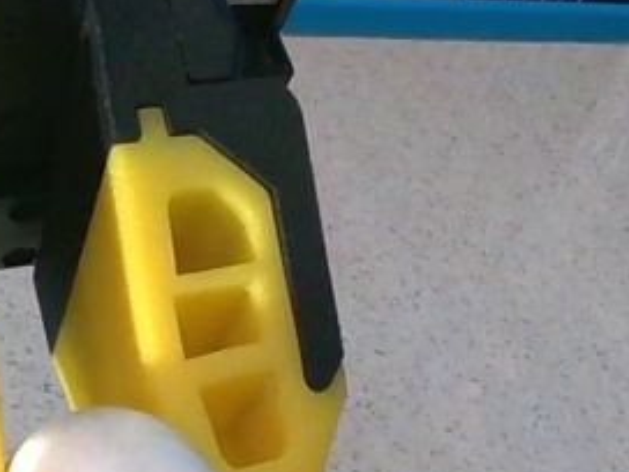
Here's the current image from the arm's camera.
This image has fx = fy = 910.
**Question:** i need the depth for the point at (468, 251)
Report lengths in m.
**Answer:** 0.546

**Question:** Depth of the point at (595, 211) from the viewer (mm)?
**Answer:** 605

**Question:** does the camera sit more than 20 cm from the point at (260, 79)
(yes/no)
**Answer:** no

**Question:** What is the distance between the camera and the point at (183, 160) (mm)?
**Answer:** 110

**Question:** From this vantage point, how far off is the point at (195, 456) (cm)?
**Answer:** 9.0

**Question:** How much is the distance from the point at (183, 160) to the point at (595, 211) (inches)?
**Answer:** 20.9

